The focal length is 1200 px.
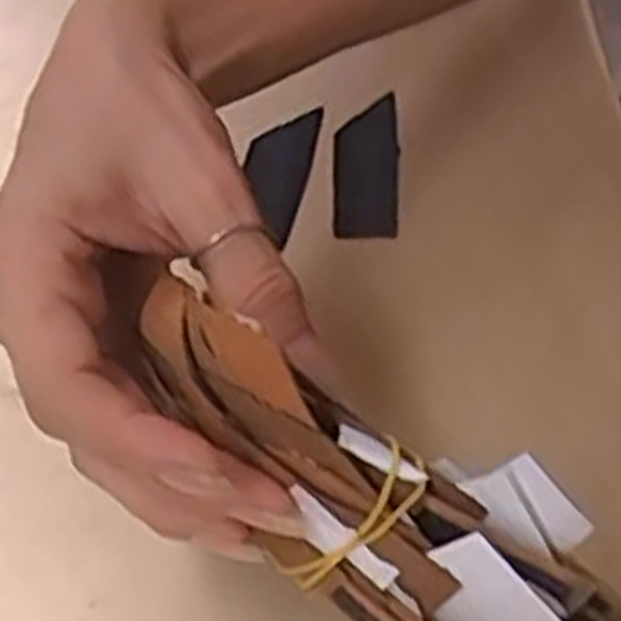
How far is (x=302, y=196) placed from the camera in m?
0.432

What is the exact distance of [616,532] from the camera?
1.201 ft

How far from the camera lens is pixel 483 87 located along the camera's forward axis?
0.467 meters

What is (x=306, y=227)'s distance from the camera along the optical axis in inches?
16.75

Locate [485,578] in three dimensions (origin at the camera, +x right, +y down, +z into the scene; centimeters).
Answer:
(3.9, 6.1, 26.5)

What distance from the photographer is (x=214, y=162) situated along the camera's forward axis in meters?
0.297

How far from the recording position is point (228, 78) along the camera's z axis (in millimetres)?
356

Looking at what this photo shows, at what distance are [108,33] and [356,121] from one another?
5.96 inches

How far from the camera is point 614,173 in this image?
1.428ft

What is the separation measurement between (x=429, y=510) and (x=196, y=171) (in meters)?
0.099

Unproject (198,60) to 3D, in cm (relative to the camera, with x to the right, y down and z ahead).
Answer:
(-3.1, -6.9, 34.0)

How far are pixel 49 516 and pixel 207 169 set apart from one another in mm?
134

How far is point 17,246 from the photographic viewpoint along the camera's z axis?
27.4cm

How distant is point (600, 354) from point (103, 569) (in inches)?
7.00

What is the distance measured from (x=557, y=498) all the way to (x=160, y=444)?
98 mm

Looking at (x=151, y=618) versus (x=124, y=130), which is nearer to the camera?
(x=124, y=130)

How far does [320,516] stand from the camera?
0.273 meters

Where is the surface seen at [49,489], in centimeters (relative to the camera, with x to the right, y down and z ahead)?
(-8.1, 5.6, 37.2)

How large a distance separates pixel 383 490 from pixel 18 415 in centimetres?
16.0
